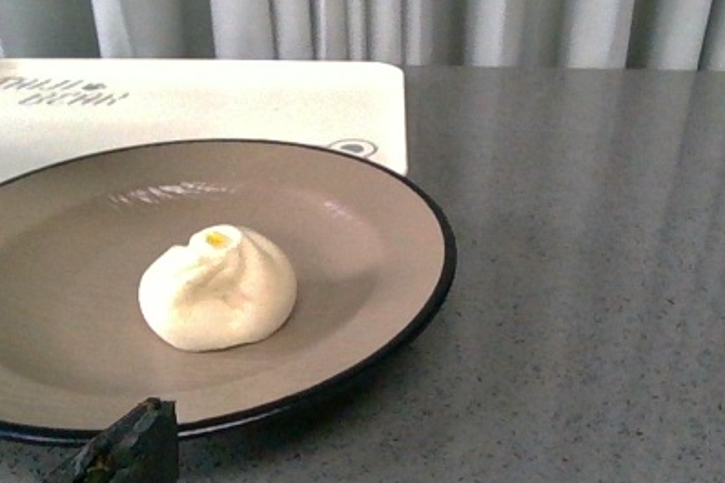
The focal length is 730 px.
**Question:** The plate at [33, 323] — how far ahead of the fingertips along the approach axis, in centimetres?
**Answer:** Approximately 16.4 cm

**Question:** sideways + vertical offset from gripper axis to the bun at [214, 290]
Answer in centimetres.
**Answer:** Left 7.5 cm; down 7.2 cm

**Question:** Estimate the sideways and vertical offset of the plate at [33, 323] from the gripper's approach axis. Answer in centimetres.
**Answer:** Left 15.7 cm; down 10.0 cm

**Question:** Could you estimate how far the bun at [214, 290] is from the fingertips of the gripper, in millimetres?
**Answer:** Approximately 179 mm

